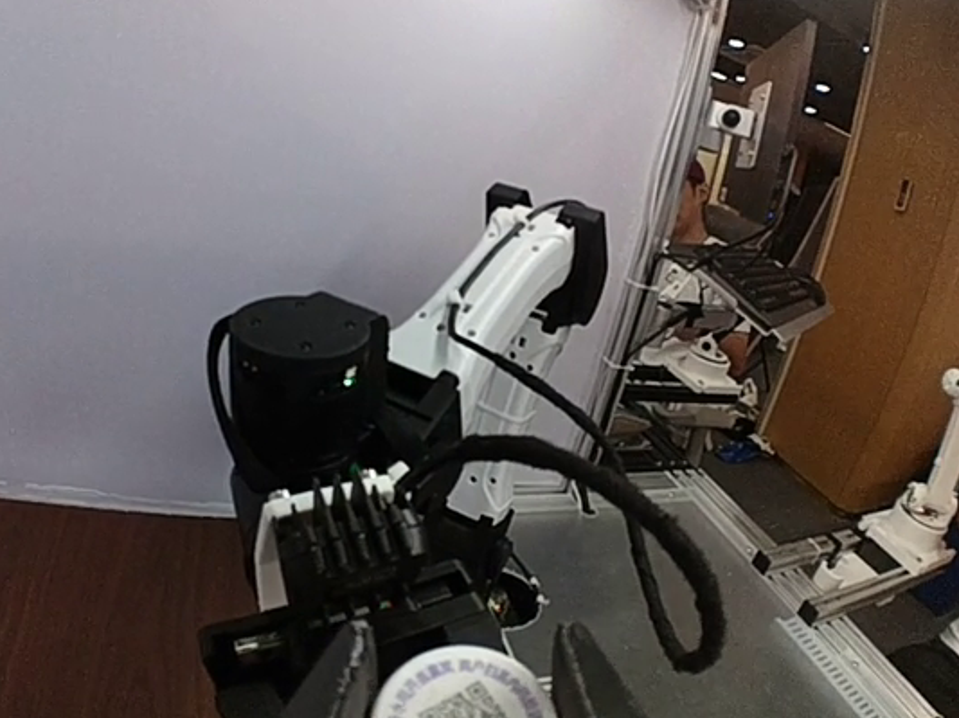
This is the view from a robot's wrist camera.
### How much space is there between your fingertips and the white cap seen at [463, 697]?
0.5 inches from the fingertips.

